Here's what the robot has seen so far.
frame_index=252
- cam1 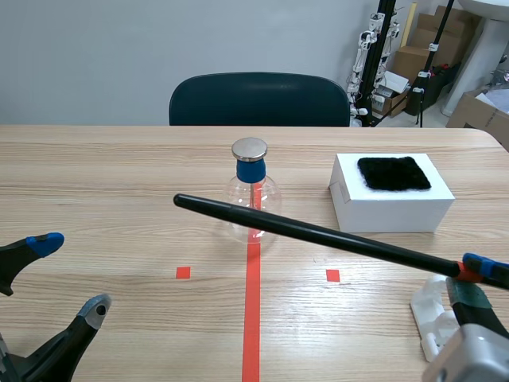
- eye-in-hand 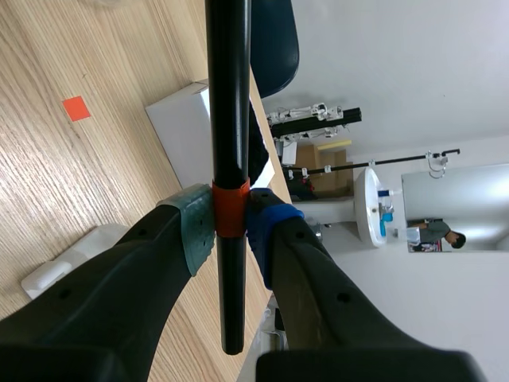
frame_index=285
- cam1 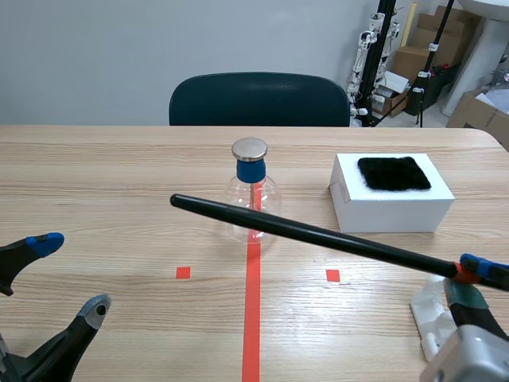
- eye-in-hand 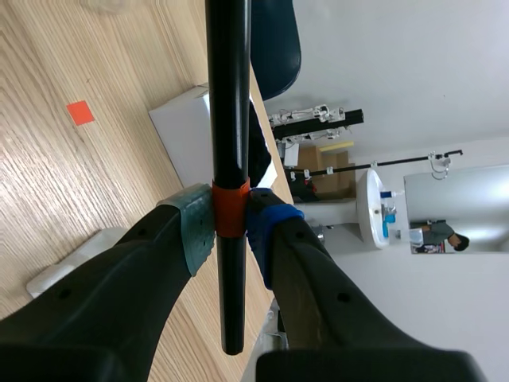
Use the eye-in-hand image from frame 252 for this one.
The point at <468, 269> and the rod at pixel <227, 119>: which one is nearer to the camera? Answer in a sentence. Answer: The closer one is the rod at pixel <227, 119>.
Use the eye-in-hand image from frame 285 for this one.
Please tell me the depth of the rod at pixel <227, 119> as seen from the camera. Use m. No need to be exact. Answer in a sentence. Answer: It's roughly 0.1 metres from the lens.
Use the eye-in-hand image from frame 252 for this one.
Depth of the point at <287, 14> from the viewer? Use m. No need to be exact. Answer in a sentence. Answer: I'd estimate 0.6 metres.
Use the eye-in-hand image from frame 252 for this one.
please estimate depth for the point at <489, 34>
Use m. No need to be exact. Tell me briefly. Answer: 1.4 metres or so.
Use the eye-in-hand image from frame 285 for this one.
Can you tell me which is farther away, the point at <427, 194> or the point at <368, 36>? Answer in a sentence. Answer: It would be the point at <427, 194>.
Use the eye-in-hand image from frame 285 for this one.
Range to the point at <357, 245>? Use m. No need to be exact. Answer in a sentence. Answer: Its depth is about 2.5 metres.
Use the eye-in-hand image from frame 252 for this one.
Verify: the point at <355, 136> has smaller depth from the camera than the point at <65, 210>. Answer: no
